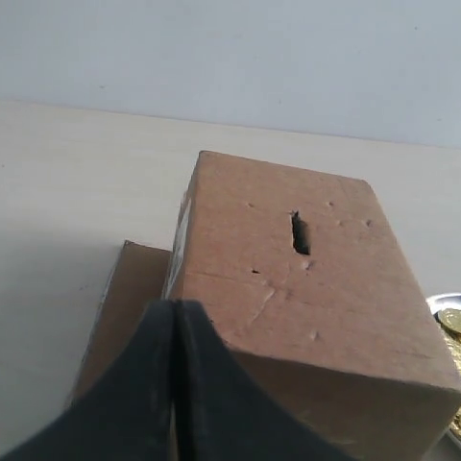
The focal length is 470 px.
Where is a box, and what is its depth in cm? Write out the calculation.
Pixel: (289, 256)
Opposite edges: (194, 171), (452, 416)
Size in pixels = sqrt((452 - 194)^2 + (416 - 171)^2) = 356 px
Real size ≈ 20.5 cm
Depth = focal length * real size / size in pixels = 470 * 20.5 / 356 = 27.1 cm
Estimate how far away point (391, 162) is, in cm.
65.8
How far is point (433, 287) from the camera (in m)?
0.441
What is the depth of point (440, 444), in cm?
30.5
